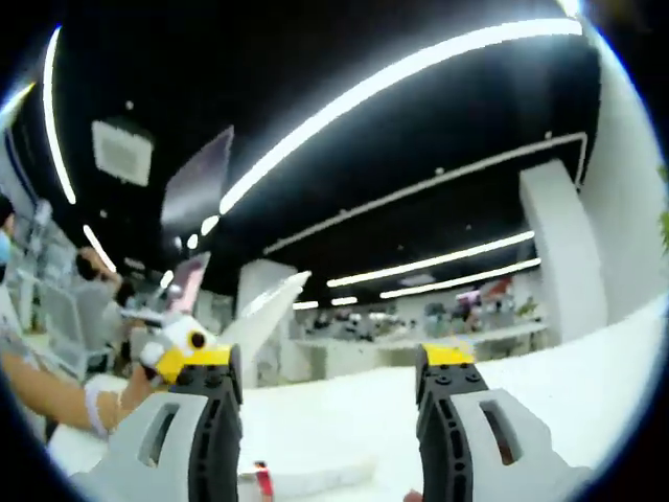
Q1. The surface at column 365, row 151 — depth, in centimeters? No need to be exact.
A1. 238 centimeters.

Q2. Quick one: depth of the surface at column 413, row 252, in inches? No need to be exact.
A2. 173 inches.

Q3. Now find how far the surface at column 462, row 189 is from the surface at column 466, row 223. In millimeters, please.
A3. 896 millimeters.

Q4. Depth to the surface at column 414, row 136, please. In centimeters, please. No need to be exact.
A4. 208 centimeters.

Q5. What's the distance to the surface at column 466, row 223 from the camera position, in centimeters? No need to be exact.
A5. 327 centimeters.

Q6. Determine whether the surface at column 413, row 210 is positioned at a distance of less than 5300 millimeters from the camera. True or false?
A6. True.

